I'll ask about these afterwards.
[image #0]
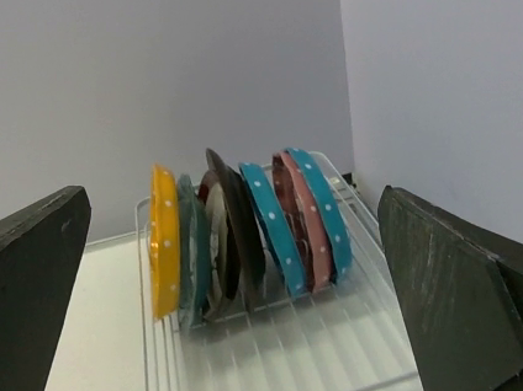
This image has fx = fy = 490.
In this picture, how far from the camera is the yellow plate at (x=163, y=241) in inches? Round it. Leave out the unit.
21
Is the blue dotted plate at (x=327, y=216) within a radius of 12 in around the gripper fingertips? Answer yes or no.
No.
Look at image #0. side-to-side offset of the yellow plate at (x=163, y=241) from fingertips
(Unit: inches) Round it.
left 3
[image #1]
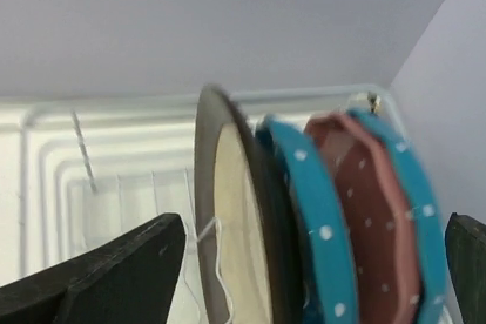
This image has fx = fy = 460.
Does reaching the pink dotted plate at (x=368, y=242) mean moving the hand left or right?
right
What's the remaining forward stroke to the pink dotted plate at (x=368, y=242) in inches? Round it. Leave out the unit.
3
